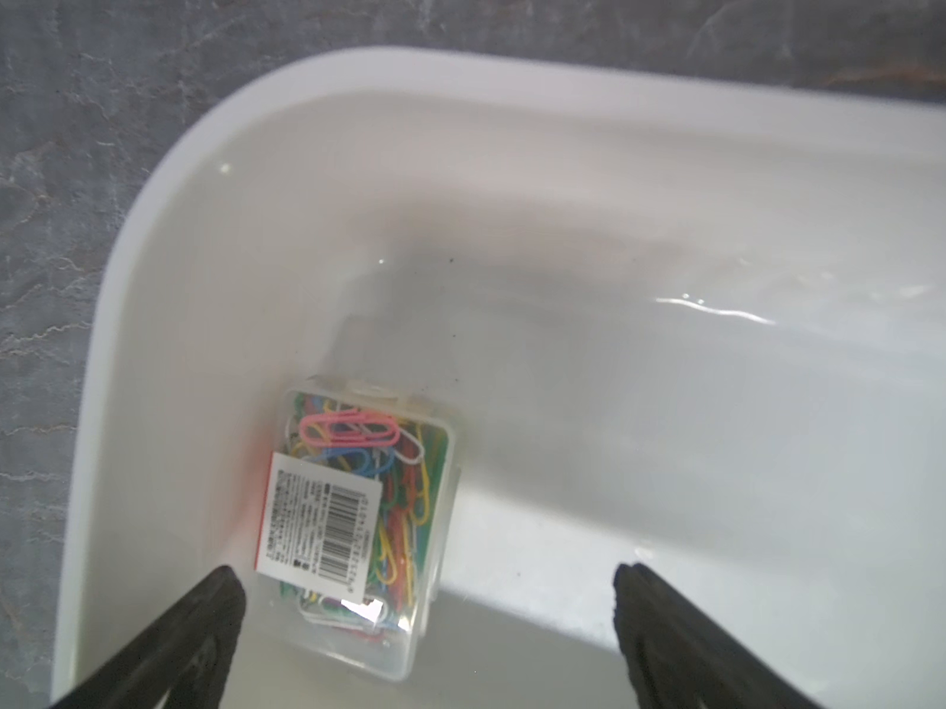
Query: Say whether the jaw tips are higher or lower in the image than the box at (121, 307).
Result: lower
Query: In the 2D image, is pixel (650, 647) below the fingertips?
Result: yes
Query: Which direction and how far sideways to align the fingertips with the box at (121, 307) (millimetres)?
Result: left 55
